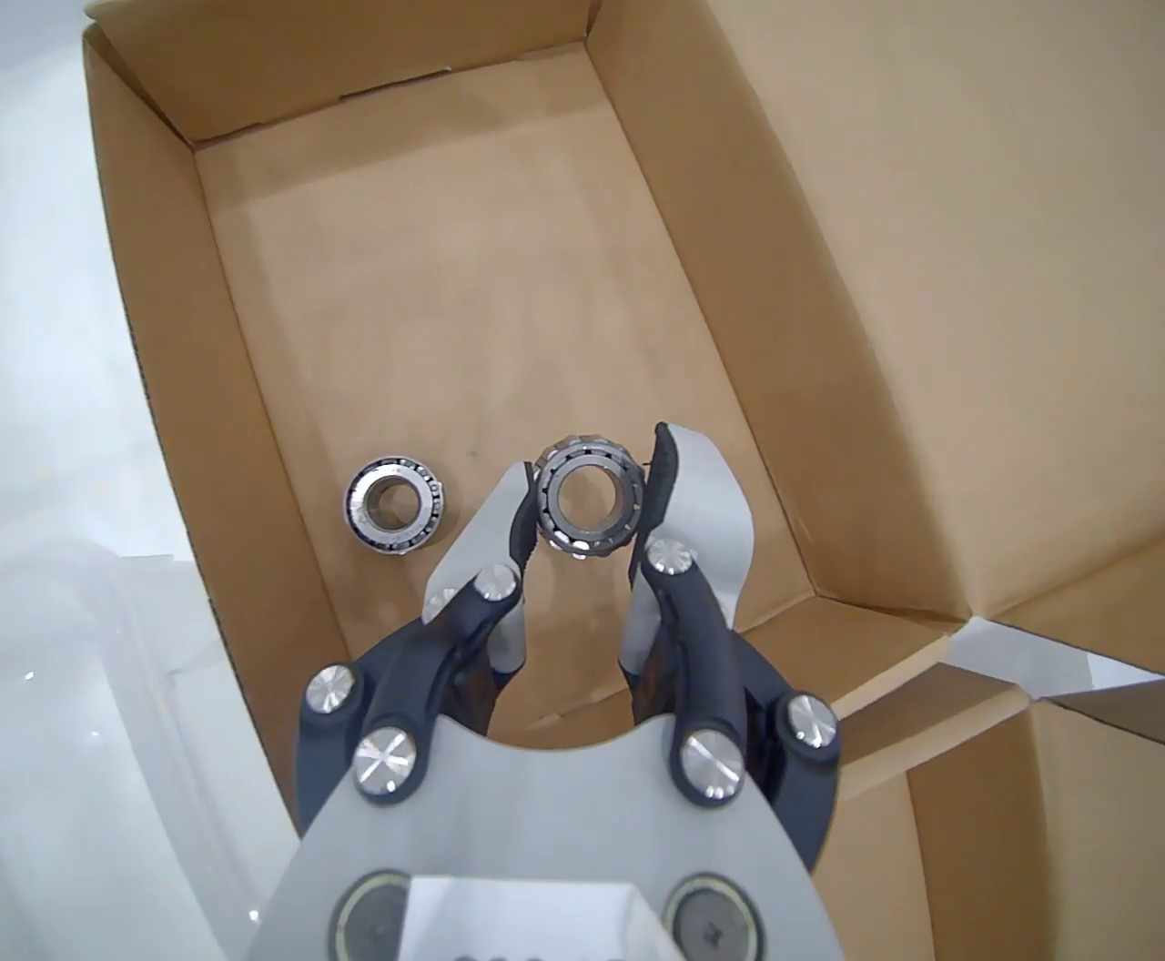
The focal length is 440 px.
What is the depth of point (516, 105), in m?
0.203
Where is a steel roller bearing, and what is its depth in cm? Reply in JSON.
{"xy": [589, 541], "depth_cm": 12.1}
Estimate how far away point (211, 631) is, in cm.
11.8
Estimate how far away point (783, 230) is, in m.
0.151
